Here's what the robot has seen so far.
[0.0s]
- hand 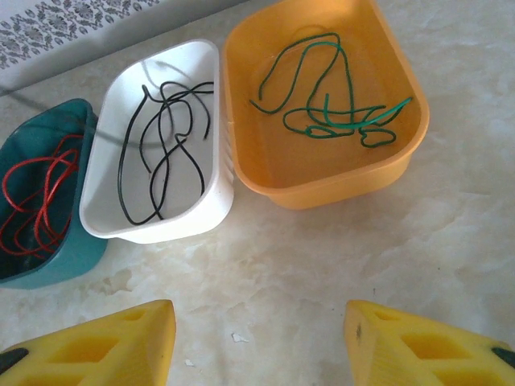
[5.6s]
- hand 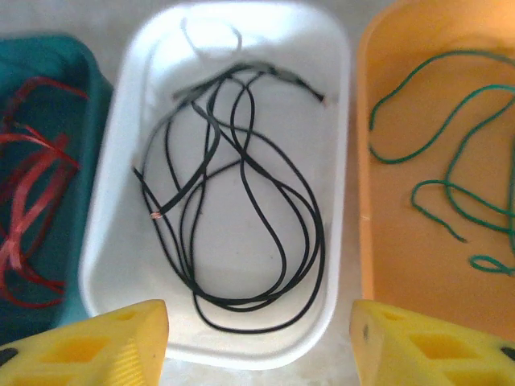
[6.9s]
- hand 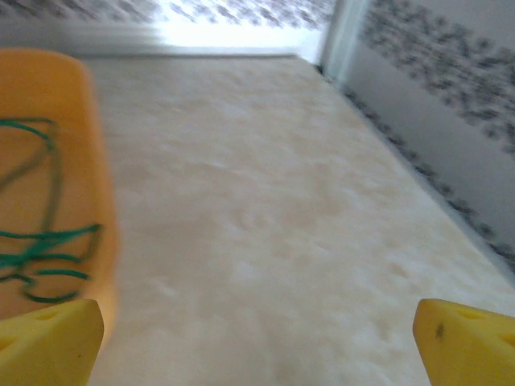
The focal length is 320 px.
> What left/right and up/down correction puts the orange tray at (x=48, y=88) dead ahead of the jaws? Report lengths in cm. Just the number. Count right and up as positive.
[-16.8, 4.1]
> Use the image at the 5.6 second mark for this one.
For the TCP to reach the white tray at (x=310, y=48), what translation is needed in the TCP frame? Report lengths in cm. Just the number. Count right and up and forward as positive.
[4.0, 6.9, 19.3]
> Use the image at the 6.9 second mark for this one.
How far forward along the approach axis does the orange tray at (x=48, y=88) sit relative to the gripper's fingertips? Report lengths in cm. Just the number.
19.6
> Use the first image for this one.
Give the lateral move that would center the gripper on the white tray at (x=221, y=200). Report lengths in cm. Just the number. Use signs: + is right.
-3.5
